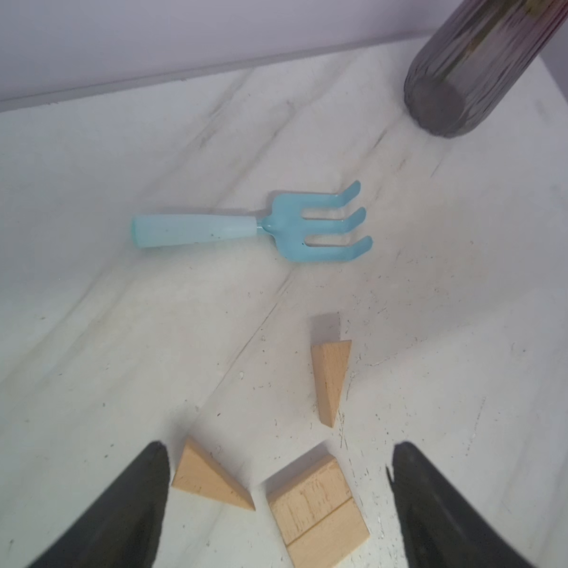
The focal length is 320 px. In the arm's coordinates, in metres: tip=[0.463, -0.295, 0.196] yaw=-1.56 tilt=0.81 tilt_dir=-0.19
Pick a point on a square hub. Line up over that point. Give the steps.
Square hub: at (316, 507)
Where the gripper would land: (240, 418)
Offset right in the picture ≈ 0.057 m
Offset up in the picture ≈ -0.058 m
Picture right, in the arm's axes = (cos(yaw), sin(yaw)) = (cos(-1.56), sin(-1.56)) = (0.011, -1.000)
Picture up, in the arm's axes = (-sin(yaw), cos(yaw)) = (1.000, 0.011)
Move = offset right * picture right + offset up * picture up = 0.057 * (0.011, -1.000) + (-0.058) * (1.000, 0.011) = (-0.057, -0.058) m
Goal = tip + move = (0.463, -0.295) + (-0.057, -0.058) = (0.406, -0.353) m
Distance to move = sqrt((-0.057)^2 + (-0.058)^2) = 0.081 m
Already lined up (within 0.02 m)? 0.081 >= 0.02, so no
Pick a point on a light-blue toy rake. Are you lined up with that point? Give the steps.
Light-blue toy rake: at (255, 228)
Where the gripper would land: (240, 418)
Offset right in the picture ≈ 0.005 m
Offset up in the picture ≈ 0.147 m
Picture right, in the arm's axes = (cos(yaw), sin(yaw)) = (cos(-1.56), sin(-1.56)) = (0.011, -1.000)
Picture up, in the arm's axes = (-sin(yaw), cos(yaw)) = (1.000, 0.011)
Move = offset right * picture right + offset up * picture up = 0.005 * (0.011, -1.000) + 0.147 * (1.000, 0.011) = (0.147, -0.003) m
Goal = tip + move = (0.463, -0.295) + (0.147, -0.003) = (0.610, -0.298) m
Distance to move = sqrt(0.147^2 + (-0.003)^2) = 0.147 m
Lined up (within 0.02 m)? 0.147 >= 0.02, so no
